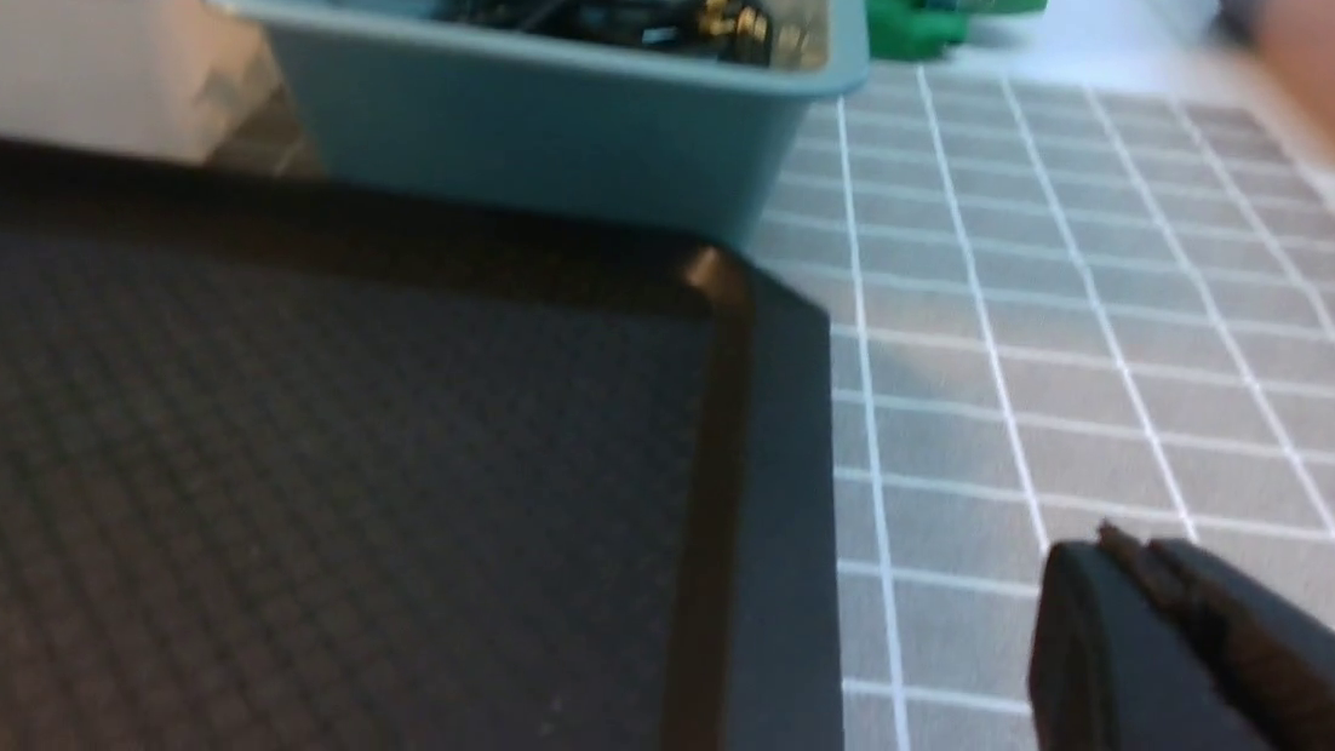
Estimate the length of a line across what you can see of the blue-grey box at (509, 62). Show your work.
Physical size ≈ 20.1 cm
Edges: (280, 62), (869, 62)
Apparent size = 869 − 280 = 589 px
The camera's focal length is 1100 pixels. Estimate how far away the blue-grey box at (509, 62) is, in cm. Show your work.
Depth = focal length × physical size ÷ apparent size = 1100 × 20.1 ÷ 589 = 37.5 cm
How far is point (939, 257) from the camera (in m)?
0.443
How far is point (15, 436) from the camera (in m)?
0.304
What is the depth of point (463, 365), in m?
0.349
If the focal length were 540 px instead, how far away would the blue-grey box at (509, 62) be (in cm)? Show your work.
Depth = focal length × physical size ÷ apparent size = 540 × 20.1 ÷ 589 = 18.4 cm
